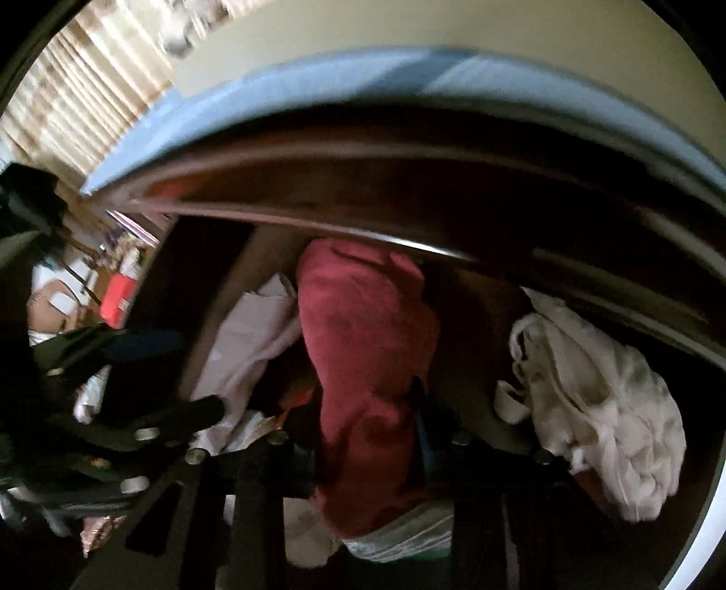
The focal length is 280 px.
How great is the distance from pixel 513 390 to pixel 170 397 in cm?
28.3

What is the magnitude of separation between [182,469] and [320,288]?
3.43 inches

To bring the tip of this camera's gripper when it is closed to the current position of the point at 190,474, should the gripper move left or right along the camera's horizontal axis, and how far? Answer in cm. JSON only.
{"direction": "left", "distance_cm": 5.2}

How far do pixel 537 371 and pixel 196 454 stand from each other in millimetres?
167

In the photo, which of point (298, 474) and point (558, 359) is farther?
point (558, 359)

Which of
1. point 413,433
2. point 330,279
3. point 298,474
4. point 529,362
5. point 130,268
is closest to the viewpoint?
point 298,474

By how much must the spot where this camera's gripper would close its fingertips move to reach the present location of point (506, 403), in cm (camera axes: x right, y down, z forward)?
(7.8, 1.4, 0.8)

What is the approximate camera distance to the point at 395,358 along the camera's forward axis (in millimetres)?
105

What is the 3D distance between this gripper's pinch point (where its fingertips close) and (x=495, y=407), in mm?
77

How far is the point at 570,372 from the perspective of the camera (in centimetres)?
12.6

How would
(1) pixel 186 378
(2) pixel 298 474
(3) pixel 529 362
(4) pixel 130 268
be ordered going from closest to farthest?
1. (2) pixel 298 474
2. (3) pixel 529 362
3. (1) pixel 186 378
4. (4) pixel 130 268

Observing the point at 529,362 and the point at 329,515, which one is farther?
the point at 529,362

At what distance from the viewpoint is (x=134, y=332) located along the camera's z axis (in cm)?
17.6

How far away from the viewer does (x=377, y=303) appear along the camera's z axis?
11.3cm

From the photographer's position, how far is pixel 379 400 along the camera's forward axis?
9.4cm

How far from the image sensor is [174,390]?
211 mm

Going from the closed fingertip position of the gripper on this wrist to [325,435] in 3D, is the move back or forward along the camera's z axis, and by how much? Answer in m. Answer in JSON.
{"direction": "back", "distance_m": 0.042}

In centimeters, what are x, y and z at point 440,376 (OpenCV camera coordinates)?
(4.4, 3.7, 15.9)

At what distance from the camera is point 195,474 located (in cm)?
5.9

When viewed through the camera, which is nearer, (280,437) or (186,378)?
(280,437)

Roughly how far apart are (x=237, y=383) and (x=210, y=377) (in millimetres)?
33

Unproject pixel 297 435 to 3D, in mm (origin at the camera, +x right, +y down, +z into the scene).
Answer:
(-22, 39, 83)

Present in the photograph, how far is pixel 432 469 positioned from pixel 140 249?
2.346m

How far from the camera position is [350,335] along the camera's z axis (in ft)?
0.348

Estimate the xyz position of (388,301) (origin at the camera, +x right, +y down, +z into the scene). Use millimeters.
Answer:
(9, -5, 114)

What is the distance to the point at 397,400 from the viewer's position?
0.321 ft

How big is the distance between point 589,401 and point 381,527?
0.133 metres
